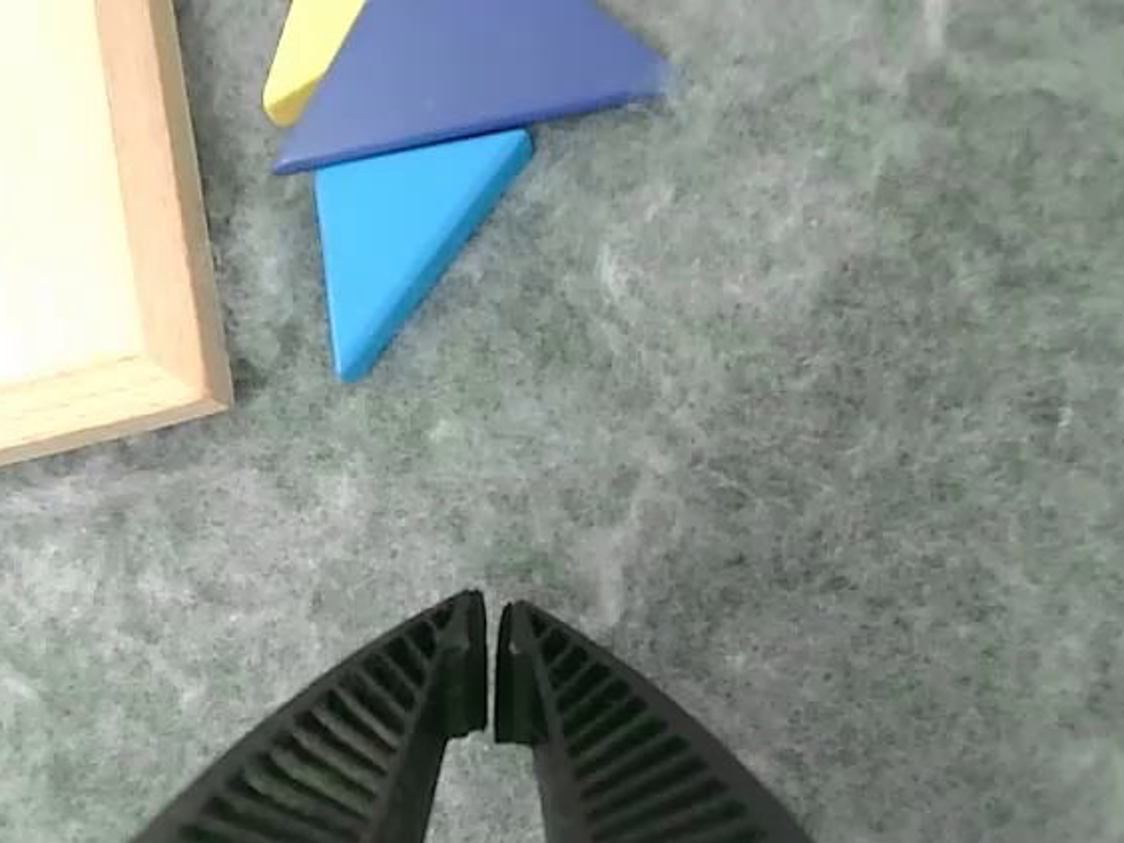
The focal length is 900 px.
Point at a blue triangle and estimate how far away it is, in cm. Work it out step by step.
Position in the image: (401, 230)
Edges: (321, 168), (447, 265)
Size in pixels = √((447 - 321)² + (265 - 168)²) = 159 px
Physical size ≈ 2.6 cm
Depth = focal length · physical size / size in pixels = 900 · 2.6 / 159 = 14.7 cm
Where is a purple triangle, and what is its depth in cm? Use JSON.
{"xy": [471, 72], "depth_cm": 14.4}
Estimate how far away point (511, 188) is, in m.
0.146
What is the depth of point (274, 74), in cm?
15.0
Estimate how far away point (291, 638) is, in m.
0.143
